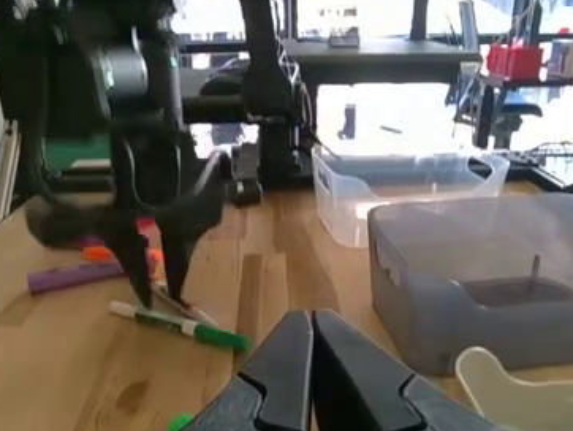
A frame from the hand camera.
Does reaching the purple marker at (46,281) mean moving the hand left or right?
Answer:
I'm going with left.
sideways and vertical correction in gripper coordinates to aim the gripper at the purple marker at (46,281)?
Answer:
Shift 21.8 cm left and 14.8 cm down.
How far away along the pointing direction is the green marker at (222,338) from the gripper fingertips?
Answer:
About 25.4 cm.
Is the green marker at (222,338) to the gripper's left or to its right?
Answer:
Should be left.
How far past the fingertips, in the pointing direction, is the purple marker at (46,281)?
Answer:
The purple marker at (46,281) is 34.1 cm ahead.
